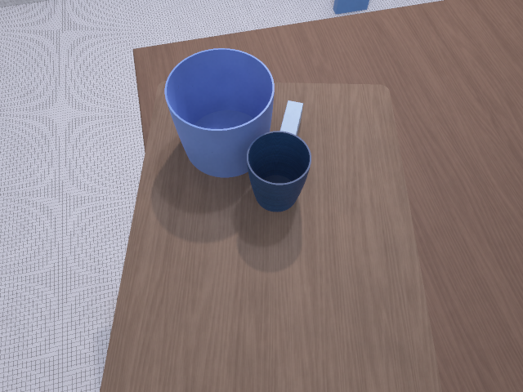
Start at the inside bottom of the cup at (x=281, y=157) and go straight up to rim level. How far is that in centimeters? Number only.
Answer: 9.0
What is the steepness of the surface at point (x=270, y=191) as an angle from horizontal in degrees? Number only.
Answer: 87
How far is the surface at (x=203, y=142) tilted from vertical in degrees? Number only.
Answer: 2
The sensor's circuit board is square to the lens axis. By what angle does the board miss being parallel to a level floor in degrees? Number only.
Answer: 28
